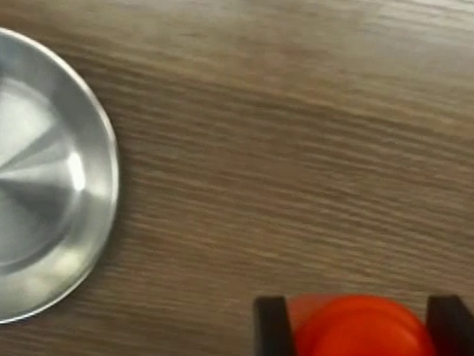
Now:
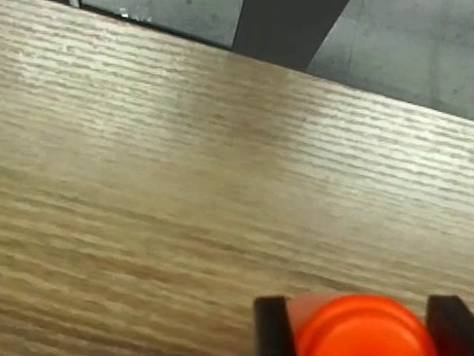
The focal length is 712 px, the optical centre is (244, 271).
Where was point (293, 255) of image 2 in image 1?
[405, 30]
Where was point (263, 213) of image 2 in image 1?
out of view
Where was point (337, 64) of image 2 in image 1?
out of view
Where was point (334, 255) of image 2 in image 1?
[437, 28]
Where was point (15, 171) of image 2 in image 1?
out of view
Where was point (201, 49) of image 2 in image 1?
out of view
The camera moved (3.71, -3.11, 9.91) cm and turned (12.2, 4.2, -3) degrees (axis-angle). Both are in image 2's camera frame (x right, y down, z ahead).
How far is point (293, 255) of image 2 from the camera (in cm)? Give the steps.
In image 1: (405, 30)
Lens distortion: small
Without the rotation = (405, 30) rotated by (-12.2, -4.2, 3) degrees = (353, 199)
Shift in x = 353 - 293 = 60 px
Pixels from centre = 353 - 244 = 109 px
Depth = (focal length * move right - pixels from centre * move ahead) / shift = (712 * 3.71 - 109 * 9.91) / 60 = (2641.52 - 1080.19) / 60 = 1561.33 / 60 = 26.0 cm
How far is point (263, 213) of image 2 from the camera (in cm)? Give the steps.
In image 1: out of view, so can't triangulate
Depth by eye ~ 26.5 cm
